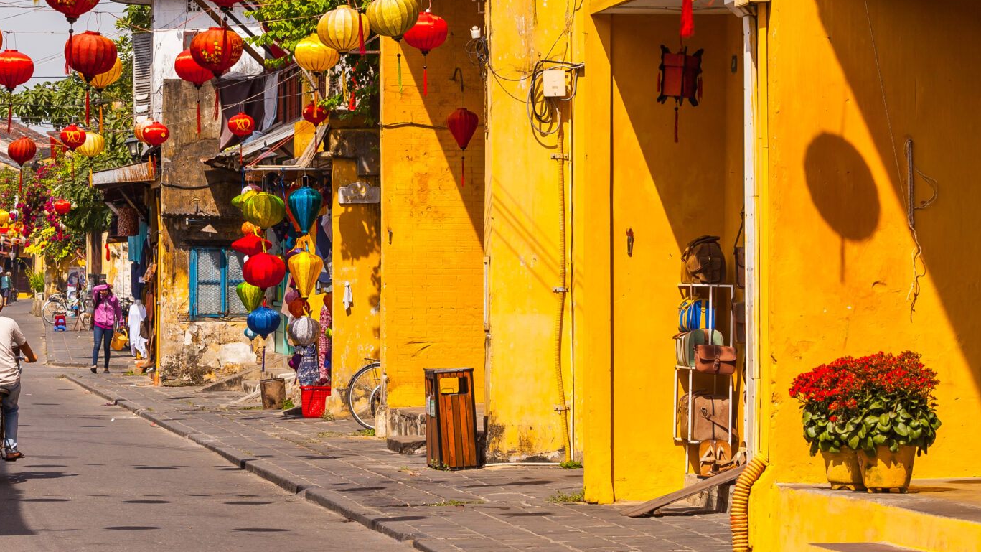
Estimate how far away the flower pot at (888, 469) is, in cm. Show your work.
Edges: (860, 455), (916, 455)
True size: about 35.0 cm
Size in the image = 916 - 860 = 56 px
Focal length: about 1880 px
Depth = focal length * true size / size in the image = 1880 * 35.0 / 56 = 1175.0 cm
